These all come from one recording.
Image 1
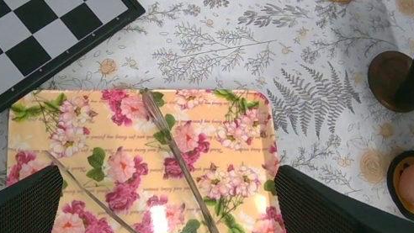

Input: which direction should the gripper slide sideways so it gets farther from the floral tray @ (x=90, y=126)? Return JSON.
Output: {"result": "right"}
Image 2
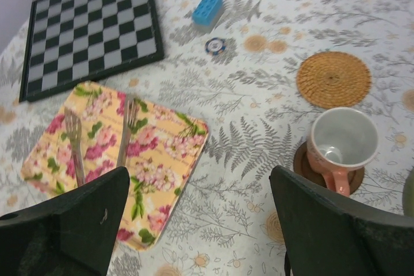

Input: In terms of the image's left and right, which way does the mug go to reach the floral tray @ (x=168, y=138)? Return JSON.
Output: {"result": "left"}
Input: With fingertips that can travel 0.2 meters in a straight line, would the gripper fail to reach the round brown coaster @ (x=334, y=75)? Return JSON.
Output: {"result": true}
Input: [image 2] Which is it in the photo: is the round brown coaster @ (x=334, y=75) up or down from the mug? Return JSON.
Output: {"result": "up"}
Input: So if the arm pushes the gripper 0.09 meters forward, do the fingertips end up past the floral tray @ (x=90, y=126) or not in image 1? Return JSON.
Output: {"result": false}
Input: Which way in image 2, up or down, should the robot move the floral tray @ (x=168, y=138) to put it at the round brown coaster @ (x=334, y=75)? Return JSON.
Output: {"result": "up"}
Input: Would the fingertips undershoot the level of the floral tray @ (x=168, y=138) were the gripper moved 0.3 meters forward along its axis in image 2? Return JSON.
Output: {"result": false}
